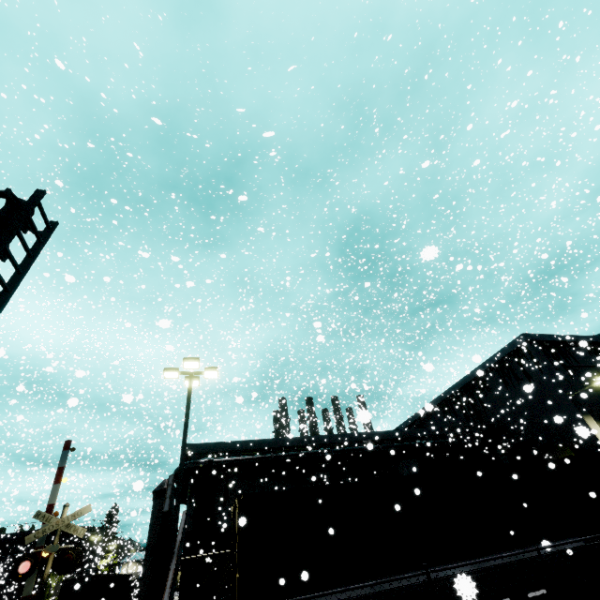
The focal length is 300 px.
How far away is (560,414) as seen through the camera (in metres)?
26.1

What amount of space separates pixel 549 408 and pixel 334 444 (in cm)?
1962

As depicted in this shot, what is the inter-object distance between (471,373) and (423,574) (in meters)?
34.8

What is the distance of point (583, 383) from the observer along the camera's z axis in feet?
90.5

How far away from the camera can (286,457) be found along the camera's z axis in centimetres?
2495

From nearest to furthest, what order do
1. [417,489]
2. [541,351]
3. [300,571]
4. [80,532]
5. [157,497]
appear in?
[157,497], [300,571], [417,489], [80,532], [541,351]

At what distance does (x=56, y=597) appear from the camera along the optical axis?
48.4 metres

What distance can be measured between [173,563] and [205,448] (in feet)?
87.7

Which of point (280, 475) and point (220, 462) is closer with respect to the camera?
point (220, 462)

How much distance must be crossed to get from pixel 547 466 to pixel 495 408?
2343cm

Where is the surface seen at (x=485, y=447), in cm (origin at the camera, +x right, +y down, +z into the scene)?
(1895, 1511, 3070)

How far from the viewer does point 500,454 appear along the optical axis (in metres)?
22.3

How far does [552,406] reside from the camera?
87.6 ft

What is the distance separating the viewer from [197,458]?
2438cm

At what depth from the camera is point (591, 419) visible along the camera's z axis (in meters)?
24.1

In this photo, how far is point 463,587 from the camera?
200 centimetres

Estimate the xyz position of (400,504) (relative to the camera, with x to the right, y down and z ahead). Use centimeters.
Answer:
(328, 666, 976)

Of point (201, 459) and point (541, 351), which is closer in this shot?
point (201, 459)

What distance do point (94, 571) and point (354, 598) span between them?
7552 centimetres

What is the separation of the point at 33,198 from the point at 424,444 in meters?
32.6

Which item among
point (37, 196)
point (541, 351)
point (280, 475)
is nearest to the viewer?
point (37, 196)

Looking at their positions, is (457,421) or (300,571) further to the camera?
(457,421)

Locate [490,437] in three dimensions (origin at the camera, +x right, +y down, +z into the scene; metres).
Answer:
(19.78, 14.24, 31.11)
